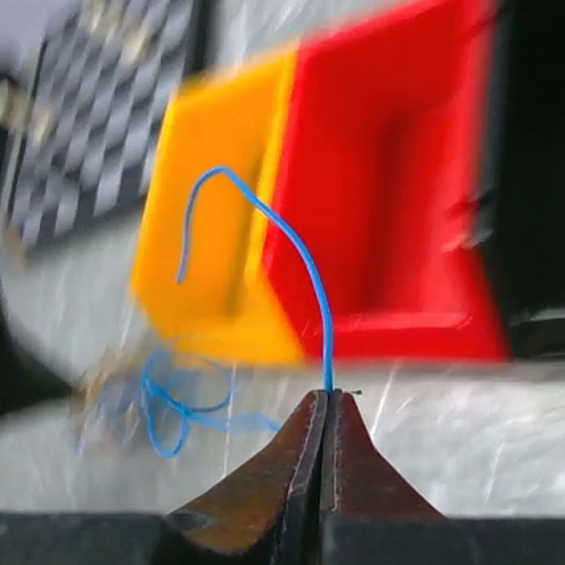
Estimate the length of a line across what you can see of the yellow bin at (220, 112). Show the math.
Real size ≈ 17.8 cm
Opposite edges: (211, 79), (218, 359)
Apparent size = √((218 − 211)² + (359 − 79)²) = 280 px
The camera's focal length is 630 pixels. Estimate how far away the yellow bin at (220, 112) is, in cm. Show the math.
Distance = focal length × real size / apparent size = 630 × 17.8 / 280 = 40.0 cm
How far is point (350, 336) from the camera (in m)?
0.321
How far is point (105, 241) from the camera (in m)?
0.578
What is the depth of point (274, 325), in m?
0.346
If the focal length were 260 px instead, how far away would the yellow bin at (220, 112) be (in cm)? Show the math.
Distance = focal length × real size / apparent size = 260 × 17.8 / 280 = 16.5 cm
